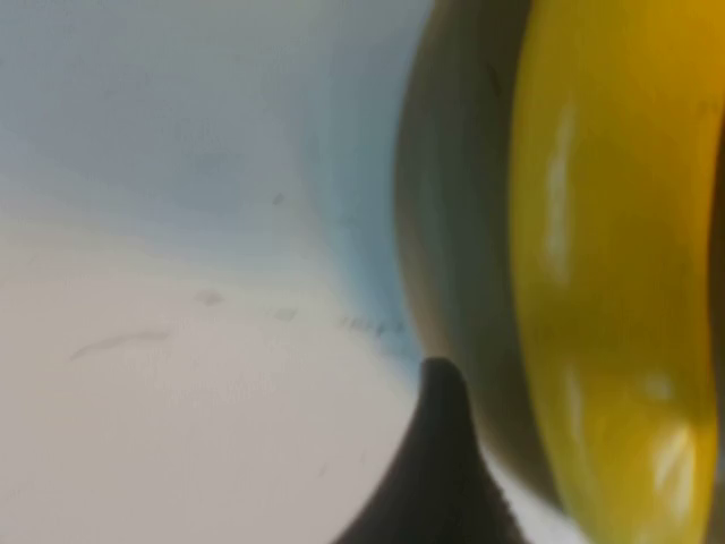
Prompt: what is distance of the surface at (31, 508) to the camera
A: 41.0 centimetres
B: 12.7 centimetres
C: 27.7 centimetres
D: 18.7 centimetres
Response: D

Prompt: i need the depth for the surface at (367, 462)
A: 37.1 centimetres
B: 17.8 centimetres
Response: B

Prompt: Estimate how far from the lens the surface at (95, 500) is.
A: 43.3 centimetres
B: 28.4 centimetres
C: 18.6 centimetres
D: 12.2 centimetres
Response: C

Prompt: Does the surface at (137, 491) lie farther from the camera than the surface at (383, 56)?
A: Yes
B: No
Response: A

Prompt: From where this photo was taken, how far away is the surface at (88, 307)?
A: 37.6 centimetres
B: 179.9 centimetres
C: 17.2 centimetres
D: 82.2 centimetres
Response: C

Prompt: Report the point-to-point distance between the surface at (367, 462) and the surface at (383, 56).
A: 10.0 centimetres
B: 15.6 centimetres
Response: A

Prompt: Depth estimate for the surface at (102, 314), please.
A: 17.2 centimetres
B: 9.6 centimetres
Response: A

